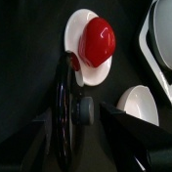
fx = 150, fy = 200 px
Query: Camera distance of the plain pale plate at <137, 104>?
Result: 32.1 cm.
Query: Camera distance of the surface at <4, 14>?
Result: 19.3 cm.
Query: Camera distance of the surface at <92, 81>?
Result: 25.8 cm.
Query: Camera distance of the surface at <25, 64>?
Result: 20.5 cm.
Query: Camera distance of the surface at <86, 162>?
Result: 25.5 cm.
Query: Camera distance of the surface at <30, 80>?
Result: 20.8 cm.
